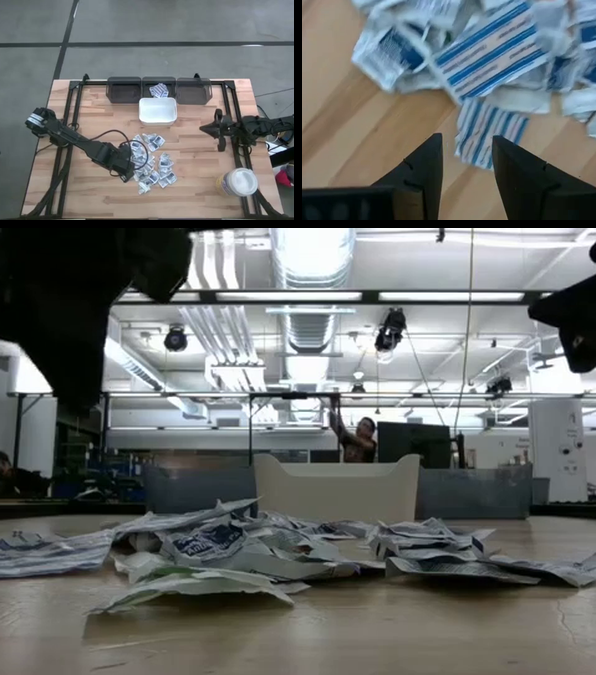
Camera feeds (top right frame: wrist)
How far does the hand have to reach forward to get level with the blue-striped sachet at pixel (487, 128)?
96 millimeters

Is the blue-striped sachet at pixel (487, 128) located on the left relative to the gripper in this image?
no

